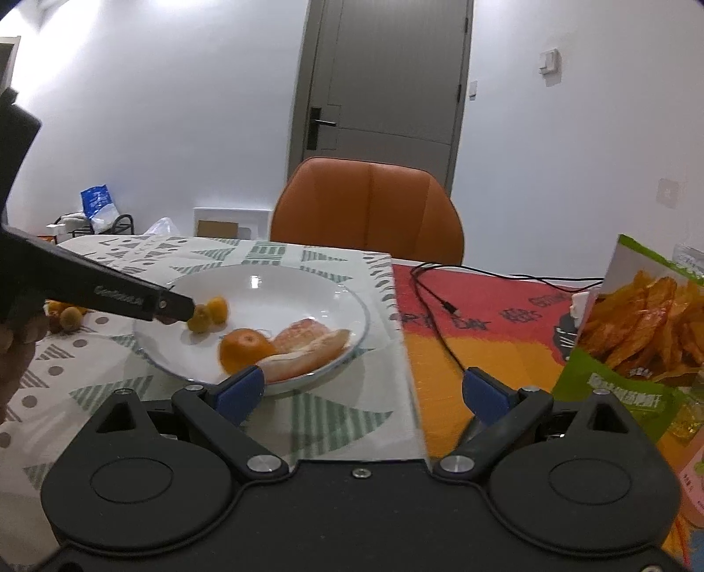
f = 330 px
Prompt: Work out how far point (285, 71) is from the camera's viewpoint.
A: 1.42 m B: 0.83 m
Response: A

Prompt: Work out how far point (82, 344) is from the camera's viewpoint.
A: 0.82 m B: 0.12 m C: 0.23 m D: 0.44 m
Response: C

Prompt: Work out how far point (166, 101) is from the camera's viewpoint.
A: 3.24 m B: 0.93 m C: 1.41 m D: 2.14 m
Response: C

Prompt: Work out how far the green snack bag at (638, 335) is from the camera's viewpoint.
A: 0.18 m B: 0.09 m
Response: A

